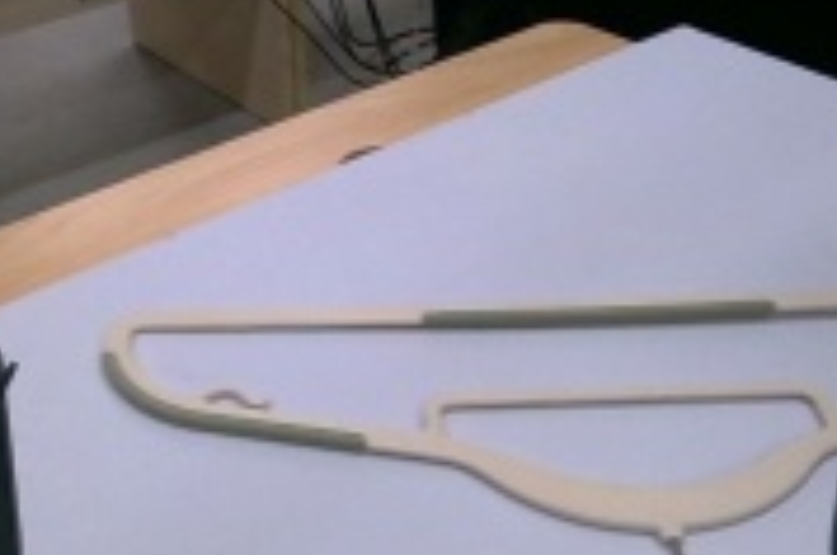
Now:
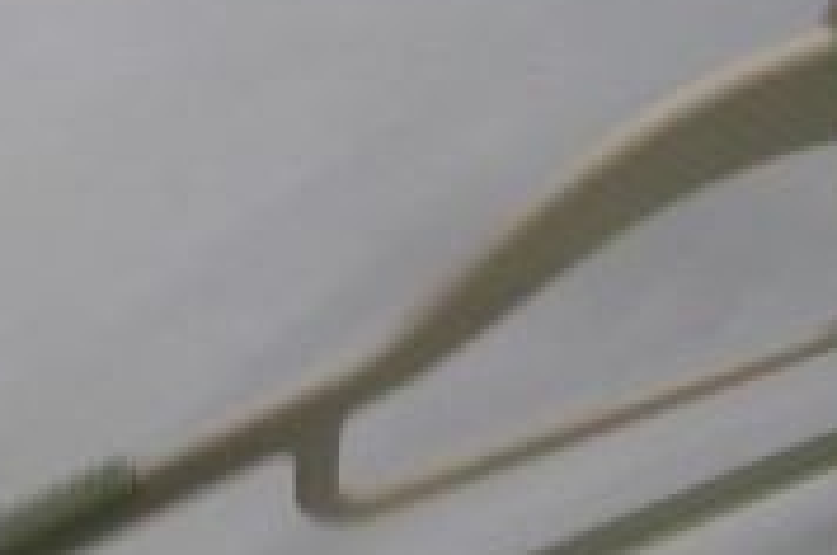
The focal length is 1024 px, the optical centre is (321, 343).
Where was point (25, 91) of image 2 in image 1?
[361, 286]
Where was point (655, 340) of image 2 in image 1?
out of view
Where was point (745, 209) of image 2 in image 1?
out of view
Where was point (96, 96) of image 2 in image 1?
[419, 294]
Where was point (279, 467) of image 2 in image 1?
out of view
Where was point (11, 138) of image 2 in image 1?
[353, 325]
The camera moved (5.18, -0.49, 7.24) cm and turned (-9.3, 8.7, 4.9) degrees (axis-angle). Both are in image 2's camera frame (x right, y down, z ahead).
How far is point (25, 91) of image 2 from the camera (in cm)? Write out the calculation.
In image 1: (361, 286)
Lens distortion: small
Corrected for the turn = (361, 286) rotated by (9.3, -8.7, -4.9) degrees = (192, 119)
Shift in x = 192 − 25 = 167 px
Pixels from centre = 192 − 321 = -129 px
Depth = (focal length × move right − pixels from centre × move ahead) / shift = (1024 × 5.18 − (-129) × 7.24) / 167 = (5304.32 − (-933.96)) / 167 = 6238.28 / 167 = 37.4 cm
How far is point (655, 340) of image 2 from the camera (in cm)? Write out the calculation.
In image 1: out of view, so can't triangulate
Depth by eye ≈ 29.3 cm
